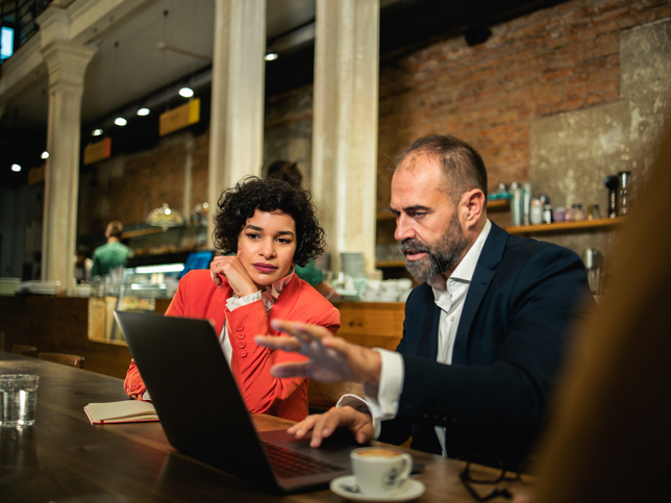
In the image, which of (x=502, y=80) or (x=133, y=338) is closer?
(x=133, y=338)

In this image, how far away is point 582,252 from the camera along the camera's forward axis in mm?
5491

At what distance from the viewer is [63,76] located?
8535mm

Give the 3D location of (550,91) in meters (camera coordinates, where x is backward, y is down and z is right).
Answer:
(-5.92, -1.62, 2.17)

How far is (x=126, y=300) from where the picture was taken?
4.98 metres

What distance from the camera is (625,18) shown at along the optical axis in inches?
213

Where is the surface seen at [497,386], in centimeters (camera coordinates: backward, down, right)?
(-102, 24, 28)

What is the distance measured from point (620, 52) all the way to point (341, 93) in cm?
270

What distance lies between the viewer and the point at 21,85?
1007 centimetres

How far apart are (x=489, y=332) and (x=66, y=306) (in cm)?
564

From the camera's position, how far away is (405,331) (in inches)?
67.6

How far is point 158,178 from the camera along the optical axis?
12169 mm

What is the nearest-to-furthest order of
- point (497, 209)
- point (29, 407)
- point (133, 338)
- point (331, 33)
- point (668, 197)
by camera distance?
point (668, 197) < point (133, 338) < point (29, 407) < point (331, 33) < point (497, 209)

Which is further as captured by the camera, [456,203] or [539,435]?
[456,203]

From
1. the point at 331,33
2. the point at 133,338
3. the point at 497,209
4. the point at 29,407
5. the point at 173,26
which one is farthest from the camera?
the point at 173,26

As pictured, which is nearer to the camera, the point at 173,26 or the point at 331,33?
the point at 331,33

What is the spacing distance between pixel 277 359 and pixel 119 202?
12742 mm

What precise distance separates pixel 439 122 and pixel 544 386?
6.19 metres

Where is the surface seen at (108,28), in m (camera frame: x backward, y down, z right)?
(-7.83, -2.91, -2.96)

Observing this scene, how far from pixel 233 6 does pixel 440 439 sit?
519cm

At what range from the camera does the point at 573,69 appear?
18.9 ft

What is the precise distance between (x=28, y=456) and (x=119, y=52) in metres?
9.03

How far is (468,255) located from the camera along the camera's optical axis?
1.60 meters
